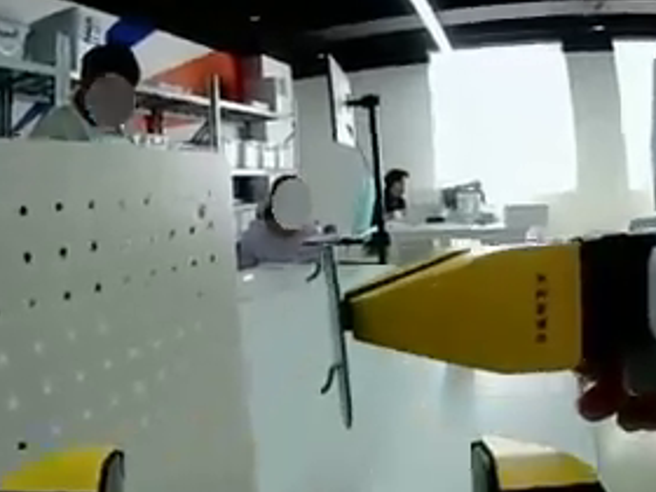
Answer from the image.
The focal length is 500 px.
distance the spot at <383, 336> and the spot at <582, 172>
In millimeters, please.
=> 5438
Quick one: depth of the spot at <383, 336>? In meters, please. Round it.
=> 0.10
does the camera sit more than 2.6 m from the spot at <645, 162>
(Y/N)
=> Y
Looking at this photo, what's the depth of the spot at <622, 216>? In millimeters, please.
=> 4672
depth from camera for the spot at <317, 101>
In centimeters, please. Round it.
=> 527
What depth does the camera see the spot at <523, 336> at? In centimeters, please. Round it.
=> 9
